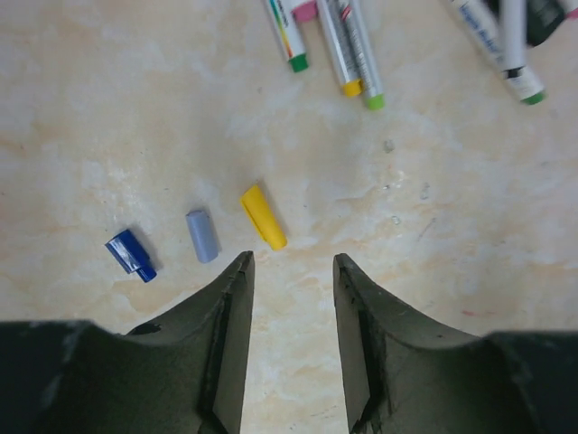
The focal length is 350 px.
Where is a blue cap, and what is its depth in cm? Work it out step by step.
Pixel: (127, 250)
Opposite edges: (116, 236), (149, 280)
Size in pixels = √((149 - 116)² + (280 - 236)²) = 55 px
Actual size ≈ 3.3 cm
Distance = focal length × actual size / size in pixels = 350 × 3.3 / 55 = 21.0 cm
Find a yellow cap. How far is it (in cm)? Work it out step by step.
Pixel: (254, 202)
Opposite edges: (247, 190), (278, 249)
Size in pixels = √((278 - 247)² + (249 - 190)²) = 67 px
Actual size ≈ 4.0 cm
Distance = focal length × actual size / size in pixels = 350 × 4.0 / 67 = 20.9 cm
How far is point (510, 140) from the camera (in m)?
0.218
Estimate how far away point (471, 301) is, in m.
0.248
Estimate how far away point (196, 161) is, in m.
0.207
